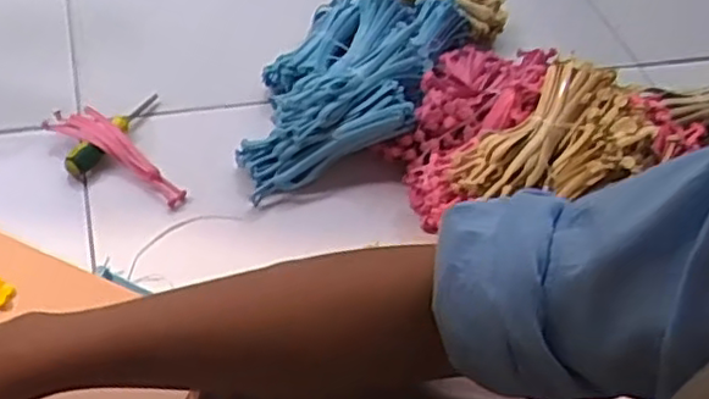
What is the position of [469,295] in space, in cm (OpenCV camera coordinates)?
(4.7, 4.0, 33.7)

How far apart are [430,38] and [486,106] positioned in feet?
0.573

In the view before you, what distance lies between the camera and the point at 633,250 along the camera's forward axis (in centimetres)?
29.2

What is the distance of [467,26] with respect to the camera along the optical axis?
106.7 cm

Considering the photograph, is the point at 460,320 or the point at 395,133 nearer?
the point at 460,320

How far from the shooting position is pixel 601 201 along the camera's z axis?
1.058ft

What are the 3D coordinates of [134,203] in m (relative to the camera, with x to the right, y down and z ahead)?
(-0.243, 0.004, 0.857)

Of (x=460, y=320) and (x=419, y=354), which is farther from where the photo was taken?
(x=419, y=354)

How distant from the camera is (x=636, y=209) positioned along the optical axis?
0.303 meters

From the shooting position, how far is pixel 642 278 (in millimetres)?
291

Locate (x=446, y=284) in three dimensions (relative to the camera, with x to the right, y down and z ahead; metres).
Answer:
(0.039, 0.036, 0.345)

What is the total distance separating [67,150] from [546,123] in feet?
1.742

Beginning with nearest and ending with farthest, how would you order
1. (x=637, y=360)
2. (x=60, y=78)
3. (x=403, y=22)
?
(x=637, y=360), (x=403, y=22), (x=60, y=78)

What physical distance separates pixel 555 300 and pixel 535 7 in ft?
4.151

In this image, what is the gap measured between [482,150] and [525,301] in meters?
0.500

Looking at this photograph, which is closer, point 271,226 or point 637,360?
point 637,360

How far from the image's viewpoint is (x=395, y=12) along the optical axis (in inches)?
39.28

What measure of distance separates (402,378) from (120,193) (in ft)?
1.841

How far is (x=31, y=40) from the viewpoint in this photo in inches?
67.88

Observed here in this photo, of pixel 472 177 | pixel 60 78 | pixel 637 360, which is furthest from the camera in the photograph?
pixel 60 78

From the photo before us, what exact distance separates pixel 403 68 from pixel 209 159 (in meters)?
0.251

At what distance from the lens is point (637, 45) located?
1.617 meters

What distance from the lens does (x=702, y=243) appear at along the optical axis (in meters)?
0.267
